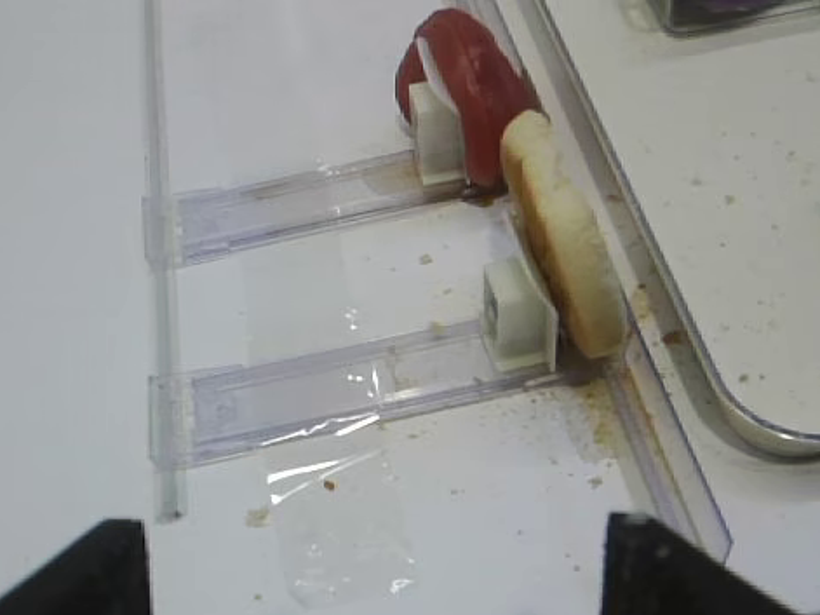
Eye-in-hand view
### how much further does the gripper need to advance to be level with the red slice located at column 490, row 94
Estimated 244 millimeters.

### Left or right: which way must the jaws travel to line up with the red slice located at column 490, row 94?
The red slice located at column 490, row 94? right.

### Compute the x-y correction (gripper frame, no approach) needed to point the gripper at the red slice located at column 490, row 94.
Move the gripper 48 millimeters to the right and 51 millimeters up.

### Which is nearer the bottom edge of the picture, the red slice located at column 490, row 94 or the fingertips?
The fingertips are nearer the bottom of the picture than the red slice located at column 490, row 94.

